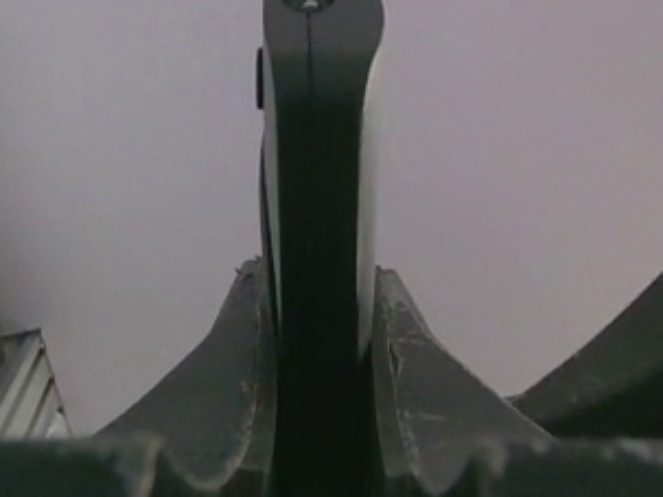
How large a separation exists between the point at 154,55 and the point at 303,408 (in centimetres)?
63.7

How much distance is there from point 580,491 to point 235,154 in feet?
2.337

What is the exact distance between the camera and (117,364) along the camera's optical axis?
2.624 ft

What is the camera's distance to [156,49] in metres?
0.702

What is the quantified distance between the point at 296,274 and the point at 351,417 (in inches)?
0.86

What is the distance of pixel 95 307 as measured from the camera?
77.6 centimetres

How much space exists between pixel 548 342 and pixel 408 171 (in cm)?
22.4

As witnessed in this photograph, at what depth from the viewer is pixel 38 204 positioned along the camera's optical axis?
0.735 metres

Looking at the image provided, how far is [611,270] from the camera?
819 millimetres

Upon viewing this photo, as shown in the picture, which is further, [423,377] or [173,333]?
[173,333]

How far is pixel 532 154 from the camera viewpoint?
0.770 meters

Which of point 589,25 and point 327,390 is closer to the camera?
point 327,390

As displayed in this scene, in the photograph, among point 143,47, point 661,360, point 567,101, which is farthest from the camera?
point 567,101

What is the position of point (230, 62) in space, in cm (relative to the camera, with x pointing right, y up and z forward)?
(-8.5, 15.7, 71.2)

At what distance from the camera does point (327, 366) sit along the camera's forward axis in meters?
0.107

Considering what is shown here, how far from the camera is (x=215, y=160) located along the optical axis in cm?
74.0

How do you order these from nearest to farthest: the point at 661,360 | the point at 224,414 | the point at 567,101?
the point at 224,414, the point at 661,360, the point at 567,101

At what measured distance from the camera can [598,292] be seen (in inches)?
32.47

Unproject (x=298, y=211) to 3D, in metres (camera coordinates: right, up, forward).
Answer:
(-0.004, 0.004, 0.096)

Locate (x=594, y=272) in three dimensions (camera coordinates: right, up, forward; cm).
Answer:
(25.0, -2.2, 81.7)

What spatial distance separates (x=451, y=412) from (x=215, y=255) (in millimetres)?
688

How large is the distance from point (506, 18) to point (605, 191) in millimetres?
190

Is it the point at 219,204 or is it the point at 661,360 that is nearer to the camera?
the point at 661,360
